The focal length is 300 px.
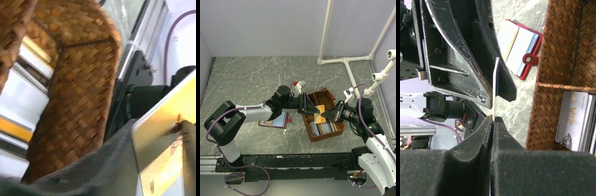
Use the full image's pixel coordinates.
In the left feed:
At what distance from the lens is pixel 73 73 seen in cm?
32.6

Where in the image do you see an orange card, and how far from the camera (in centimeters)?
(176,120), 14.1 centimeters

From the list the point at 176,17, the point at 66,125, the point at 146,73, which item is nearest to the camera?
the point at 66,125

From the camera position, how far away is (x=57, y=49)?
34.4 centimetres

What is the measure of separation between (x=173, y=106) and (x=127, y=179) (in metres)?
0.04

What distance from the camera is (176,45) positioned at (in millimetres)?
699

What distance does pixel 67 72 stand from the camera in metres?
0.33

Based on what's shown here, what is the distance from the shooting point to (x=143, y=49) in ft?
1.78

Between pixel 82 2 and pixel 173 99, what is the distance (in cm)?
17.4

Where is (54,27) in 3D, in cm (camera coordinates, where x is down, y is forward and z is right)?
(-7.2, 32.4, -4.2)

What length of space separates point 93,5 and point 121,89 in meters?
0.20

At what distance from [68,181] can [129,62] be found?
426mm

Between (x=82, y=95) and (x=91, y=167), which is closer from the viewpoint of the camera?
(x=91, y=167)

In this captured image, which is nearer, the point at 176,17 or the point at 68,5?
the point at 68,5

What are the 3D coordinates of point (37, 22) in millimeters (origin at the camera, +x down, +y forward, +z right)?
(-75, 319, -57)

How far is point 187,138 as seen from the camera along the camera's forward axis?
0.11 metres

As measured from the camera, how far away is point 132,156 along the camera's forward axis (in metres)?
0.12

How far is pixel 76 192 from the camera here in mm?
64
